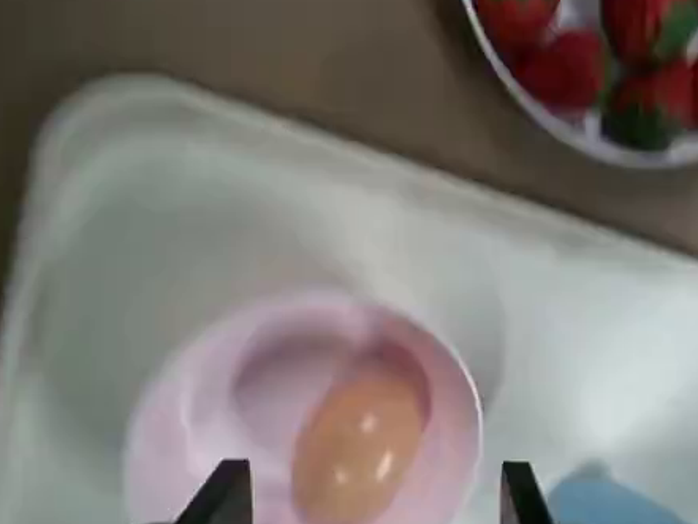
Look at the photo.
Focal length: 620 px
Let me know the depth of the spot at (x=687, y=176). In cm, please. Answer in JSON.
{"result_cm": 26.9}

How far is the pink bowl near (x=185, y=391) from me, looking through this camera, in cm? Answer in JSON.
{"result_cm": 20.6}

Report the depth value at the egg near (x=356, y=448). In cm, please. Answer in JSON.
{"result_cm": 20.8}

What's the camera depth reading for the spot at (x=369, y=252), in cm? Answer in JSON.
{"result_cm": 24.1}

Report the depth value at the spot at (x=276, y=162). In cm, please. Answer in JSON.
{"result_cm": 22.4}

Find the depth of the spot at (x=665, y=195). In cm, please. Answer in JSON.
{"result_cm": 26.9}

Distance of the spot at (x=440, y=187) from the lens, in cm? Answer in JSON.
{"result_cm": 24.0}

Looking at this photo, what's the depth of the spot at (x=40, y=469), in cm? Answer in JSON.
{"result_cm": 23.1}

